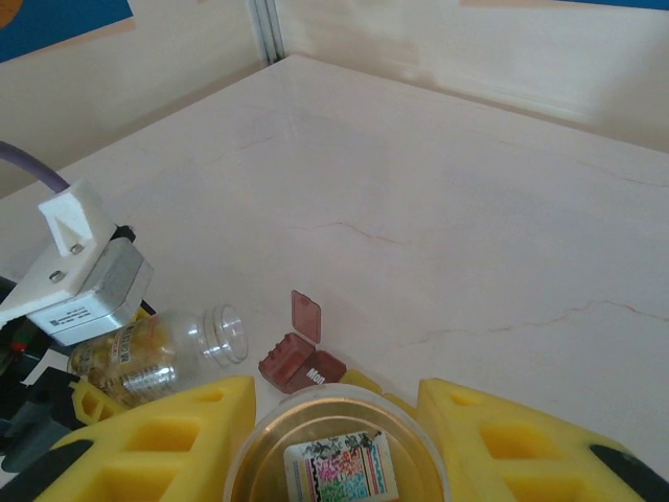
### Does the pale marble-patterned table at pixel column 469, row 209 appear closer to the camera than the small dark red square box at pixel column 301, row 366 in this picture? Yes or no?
no

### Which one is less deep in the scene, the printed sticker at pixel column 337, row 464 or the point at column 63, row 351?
That would be the printed sticker at pixel column 337, row 464.

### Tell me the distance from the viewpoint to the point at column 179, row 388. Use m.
I'd say 0.234 m.

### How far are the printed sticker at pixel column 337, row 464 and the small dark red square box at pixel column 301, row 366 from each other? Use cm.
I'd say 22.4 cm.

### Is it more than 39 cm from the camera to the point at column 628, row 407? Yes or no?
no

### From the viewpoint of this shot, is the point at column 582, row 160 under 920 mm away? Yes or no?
yes

